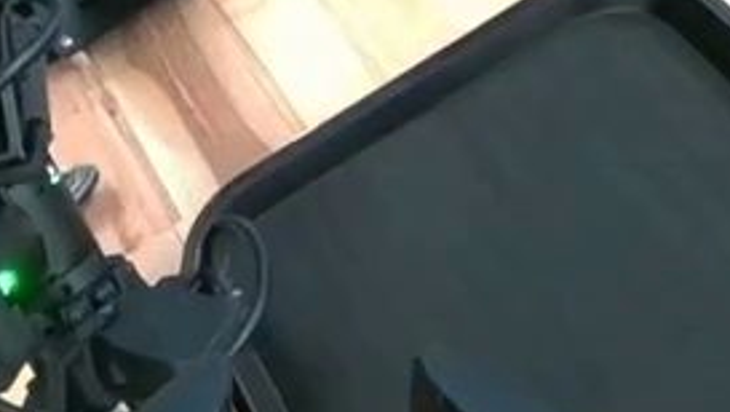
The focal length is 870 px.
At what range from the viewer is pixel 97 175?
0.57 metres

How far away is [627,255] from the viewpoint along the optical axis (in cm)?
50.0

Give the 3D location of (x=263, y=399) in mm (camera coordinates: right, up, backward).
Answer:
(-59, -111, -487)

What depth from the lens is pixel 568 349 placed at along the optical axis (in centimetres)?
48.2

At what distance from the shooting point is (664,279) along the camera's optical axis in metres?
0.49

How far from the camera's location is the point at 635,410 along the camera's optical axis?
462 millimetres

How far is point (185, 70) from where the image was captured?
2.008ft

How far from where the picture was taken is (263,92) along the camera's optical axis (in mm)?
592

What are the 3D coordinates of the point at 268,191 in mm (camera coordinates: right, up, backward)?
(-62, 9, -547)

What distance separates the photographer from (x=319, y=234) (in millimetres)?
537

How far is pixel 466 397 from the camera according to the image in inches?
3.63

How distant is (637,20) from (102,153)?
359 millimetres

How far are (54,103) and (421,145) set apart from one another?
27.6 cm

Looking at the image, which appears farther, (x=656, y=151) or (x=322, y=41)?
(x=322, y=41)

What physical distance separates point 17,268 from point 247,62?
314mm

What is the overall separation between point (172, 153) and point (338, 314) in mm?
169

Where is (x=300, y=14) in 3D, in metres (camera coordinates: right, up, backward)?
(-0.047, 0.134, -0.614)

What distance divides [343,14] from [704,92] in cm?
23.2

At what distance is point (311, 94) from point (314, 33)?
0.05m
